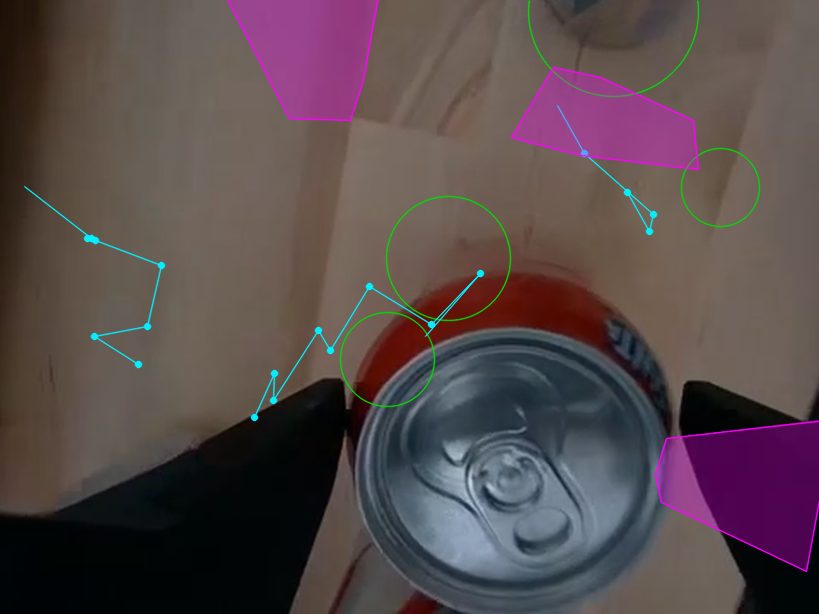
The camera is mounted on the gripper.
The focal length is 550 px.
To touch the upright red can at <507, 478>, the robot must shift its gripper 0.3 centimetres to the left, 0.4 centimetres down and 1.7 centimetres back.
